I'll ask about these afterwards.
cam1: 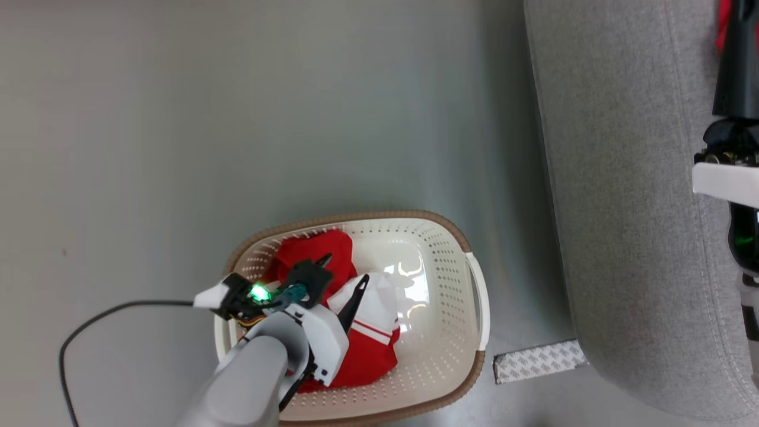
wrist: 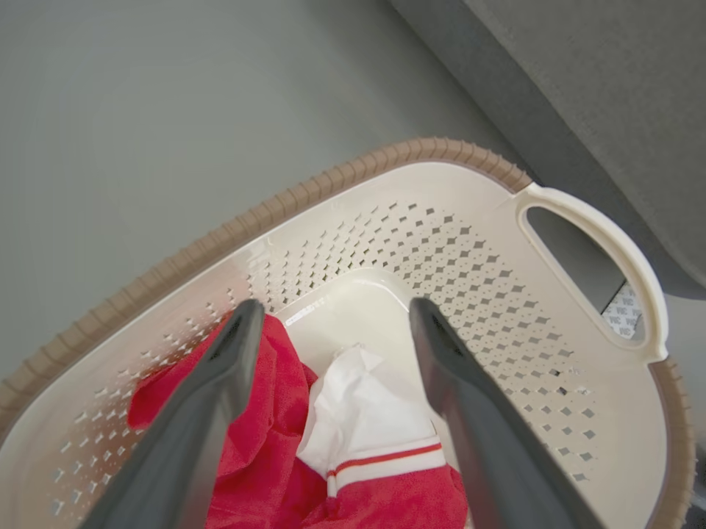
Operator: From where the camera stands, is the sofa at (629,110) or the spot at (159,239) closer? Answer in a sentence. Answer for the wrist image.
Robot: Of the sofa at (629,110) and the spot at (159,239), the camera is closer to the sofa at (629,110).
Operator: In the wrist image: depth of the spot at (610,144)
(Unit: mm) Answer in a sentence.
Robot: The camera sees the spot at (610,144) at a depth of 268 millimeters.
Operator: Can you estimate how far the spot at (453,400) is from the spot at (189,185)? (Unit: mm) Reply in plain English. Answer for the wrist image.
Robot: Straight-line distance, the spot at (189,185) to the spot at (453,400): 307 millimeters.
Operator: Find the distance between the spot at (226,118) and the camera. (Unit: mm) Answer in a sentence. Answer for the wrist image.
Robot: The range from the camera to the spot at (226,118) is 343 millimeters.
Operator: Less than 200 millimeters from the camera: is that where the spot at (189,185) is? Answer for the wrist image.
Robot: nope
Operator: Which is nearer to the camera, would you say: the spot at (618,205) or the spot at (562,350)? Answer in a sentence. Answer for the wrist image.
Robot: Of the spot at (562,350) and the spot at (618,205), the one nearer the lens is the spot at (562,350).
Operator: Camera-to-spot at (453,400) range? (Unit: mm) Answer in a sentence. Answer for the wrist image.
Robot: The spot at (453,400) has a depth from the camera of 77 millimeters.
